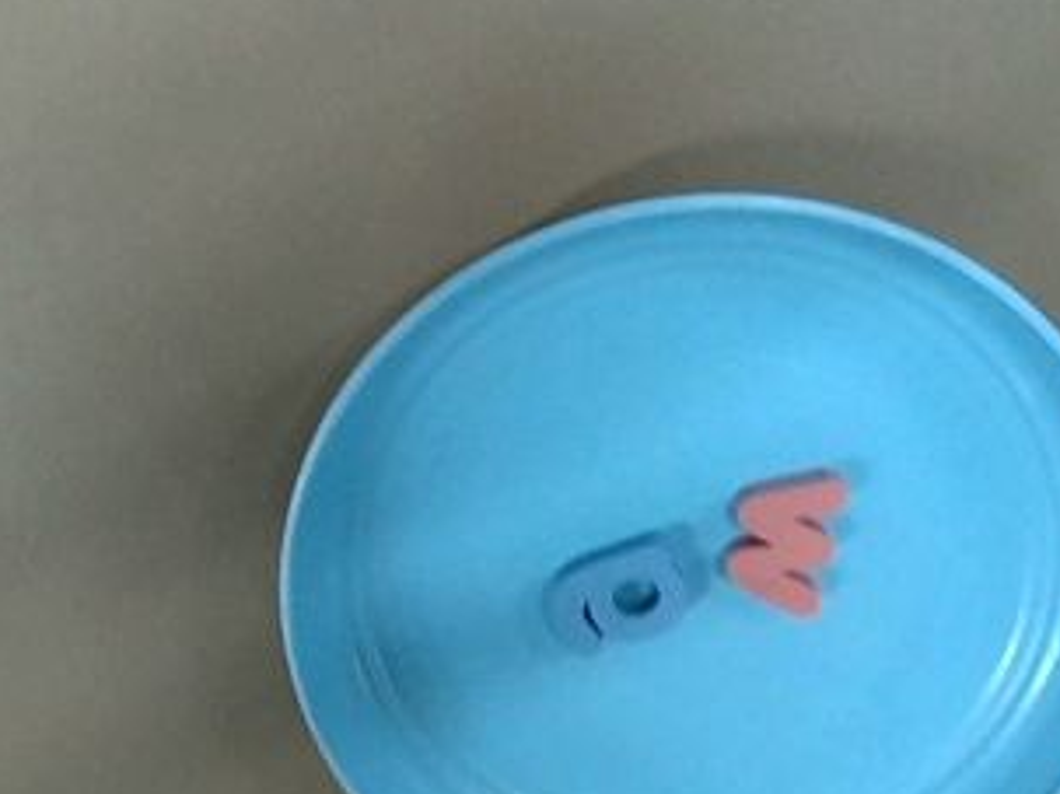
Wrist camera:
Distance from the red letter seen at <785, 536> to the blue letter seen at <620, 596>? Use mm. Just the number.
42

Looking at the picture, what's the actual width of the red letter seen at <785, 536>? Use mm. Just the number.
24

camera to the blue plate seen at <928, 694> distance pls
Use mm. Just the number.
334

